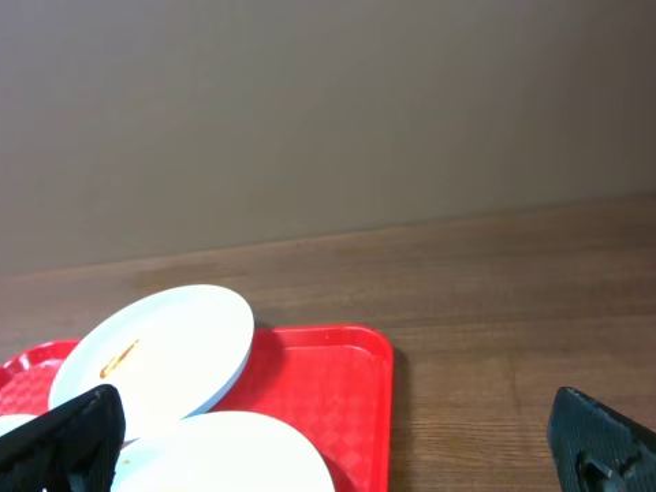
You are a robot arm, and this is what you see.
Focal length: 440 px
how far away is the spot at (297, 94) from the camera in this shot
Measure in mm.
541 mm.
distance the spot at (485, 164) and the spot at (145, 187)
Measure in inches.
18.2 in.
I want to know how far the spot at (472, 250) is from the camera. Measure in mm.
506 mm.
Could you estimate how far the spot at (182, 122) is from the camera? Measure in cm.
57.6 cm.
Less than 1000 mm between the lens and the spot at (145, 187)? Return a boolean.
True
